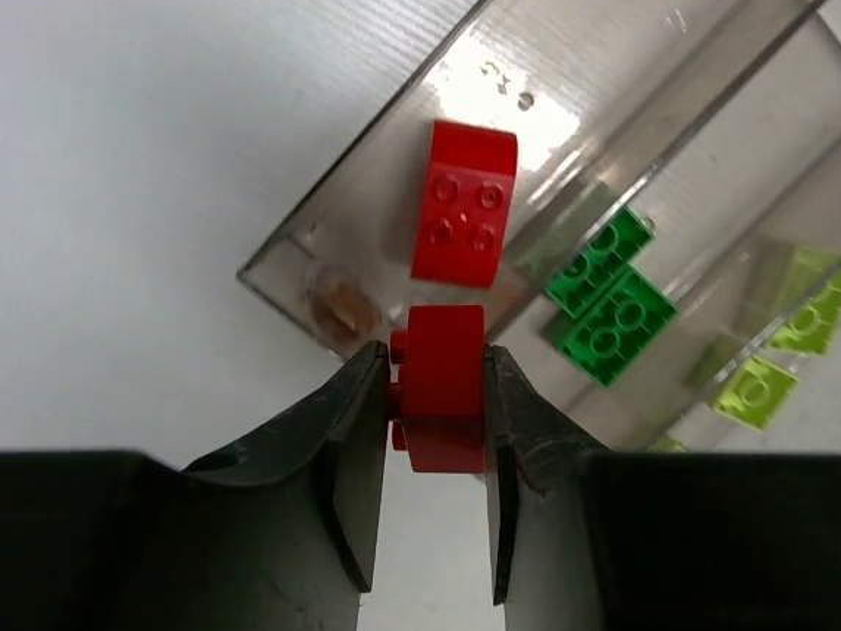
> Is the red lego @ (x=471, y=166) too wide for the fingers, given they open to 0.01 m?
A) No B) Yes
B
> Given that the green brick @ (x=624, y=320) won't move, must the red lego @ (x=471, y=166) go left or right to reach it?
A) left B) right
B
